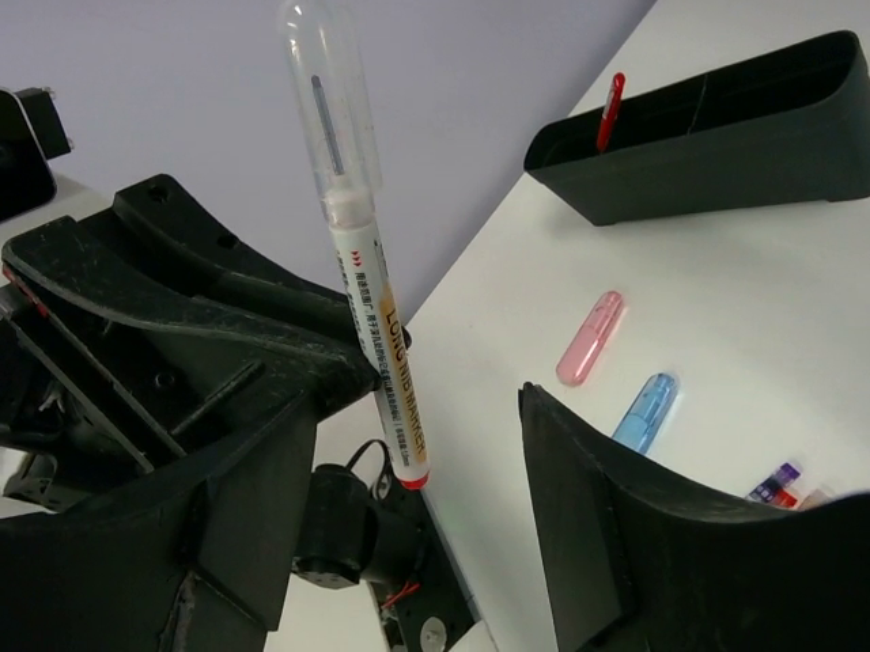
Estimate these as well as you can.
(1) Give a pixel on the black box, and its distance along the optical axis in m.
Solution: (707, 150), 0.336 metres
